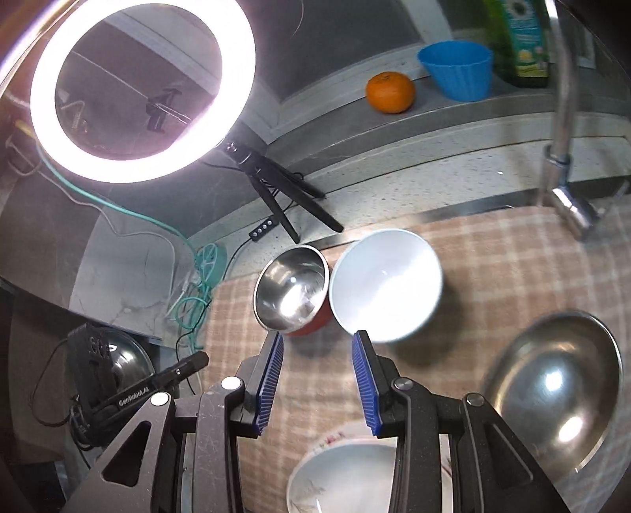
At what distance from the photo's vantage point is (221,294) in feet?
1.436

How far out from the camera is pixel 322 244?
38.0 centimetres

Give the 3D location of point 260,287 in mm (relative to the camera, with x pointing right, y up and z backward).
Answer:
(-72, -16, -306)

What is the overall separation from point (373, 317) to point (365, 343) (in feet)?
0.353

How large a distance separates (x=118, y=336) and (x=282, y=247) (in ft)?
1.869

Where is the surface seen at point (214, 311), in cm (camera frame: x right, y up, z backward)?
(-19.6, -7.0, -43.3)

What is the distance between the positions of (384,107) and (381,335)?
11.25 inches

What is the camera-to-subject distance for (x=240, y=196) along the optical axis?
45.3 cm

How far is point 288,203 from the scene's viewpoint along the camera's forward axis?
0.442 metres

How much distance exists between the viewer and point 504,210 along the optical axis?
203mm

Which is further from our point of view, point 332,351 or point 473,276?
point 332,351

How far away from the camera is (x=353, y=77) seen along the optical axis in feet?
0.988

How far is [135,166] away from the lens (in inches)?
8.17

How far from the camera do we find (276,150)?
41.5 cm

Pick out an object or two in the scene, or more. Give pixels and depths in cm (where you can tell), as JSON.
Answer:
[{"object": "lit ring light", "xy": [138, 91]}, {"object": "checked cloth", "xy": [513, 257], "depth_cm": 18.7}, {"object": "tap", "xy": [564, 158]}, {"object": "plain steel bowl", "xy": [552, 391]}, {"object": "black tripod", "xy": [303, 201], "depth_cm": 31.9}, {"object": "white bowl", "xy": [387, 284], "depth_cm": 21.0}]

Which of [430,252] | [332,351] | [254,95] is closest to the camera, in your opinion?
[430,252]

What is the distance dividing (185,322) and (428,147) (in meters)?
0.594
